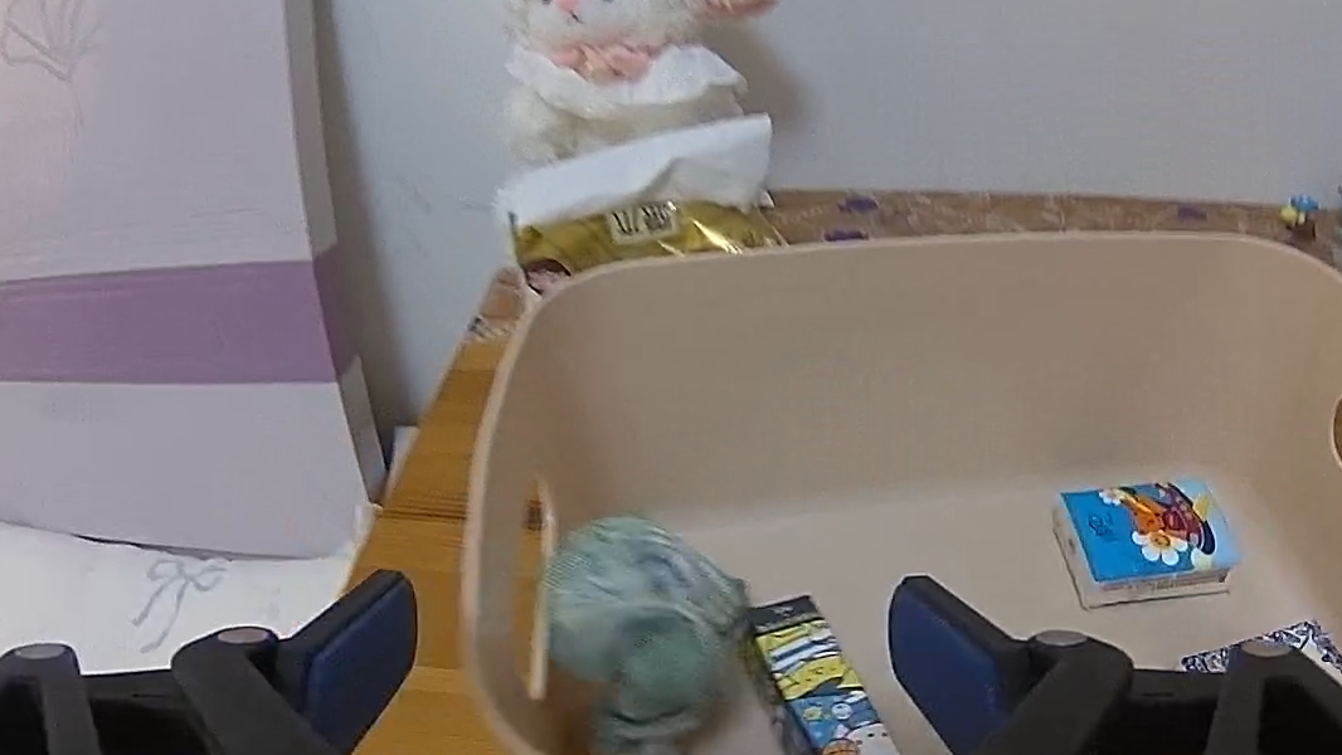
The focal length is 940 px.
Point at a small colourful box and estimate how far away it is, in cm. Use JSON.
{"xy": [826, 711], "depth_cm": 26.8}
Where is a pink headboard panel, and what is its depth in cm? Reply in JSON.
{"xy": [1, 220], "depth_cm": 61.0}
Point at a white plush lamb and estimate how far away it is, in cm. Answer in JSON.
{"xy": [623, 44], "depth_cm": 49.7}
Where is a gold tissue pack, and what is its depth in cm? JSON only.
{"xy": [643, 227], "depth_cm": 45.8}
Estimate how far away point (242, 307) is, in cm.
61.7
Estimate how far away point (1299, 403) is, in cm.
30.4
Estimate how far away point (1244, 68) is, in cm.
56.0
